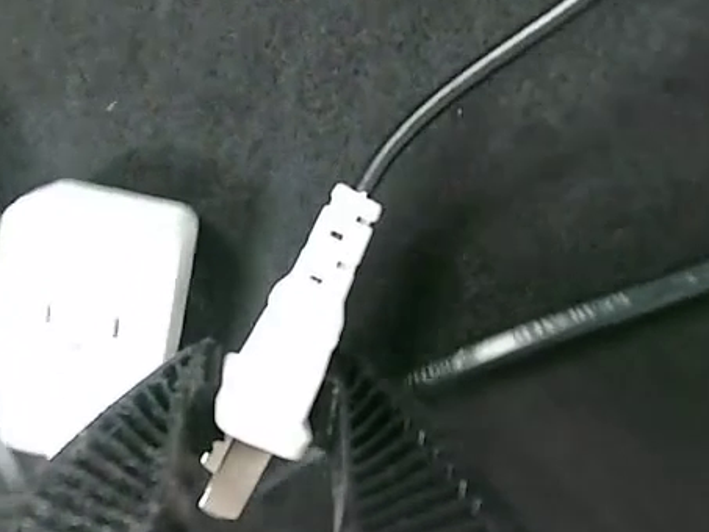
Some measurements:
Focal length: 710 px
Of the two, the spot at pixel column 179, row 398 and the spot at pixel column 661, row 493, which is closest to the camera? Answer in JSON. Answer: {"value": "spot at pixel column 179, row 398"}
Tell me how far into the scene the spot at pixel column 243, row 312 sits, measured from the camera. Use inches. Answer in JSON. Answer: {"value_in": 5.4}
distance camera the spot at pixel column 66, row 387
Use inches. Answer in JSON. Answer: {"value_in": 4.9}
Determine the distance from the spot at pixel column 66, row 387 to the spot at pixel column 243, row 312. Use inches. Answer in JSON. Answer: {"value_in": 1.4}
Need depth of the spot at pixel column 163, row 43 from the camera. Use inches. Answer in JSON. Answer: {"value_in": 5.0}
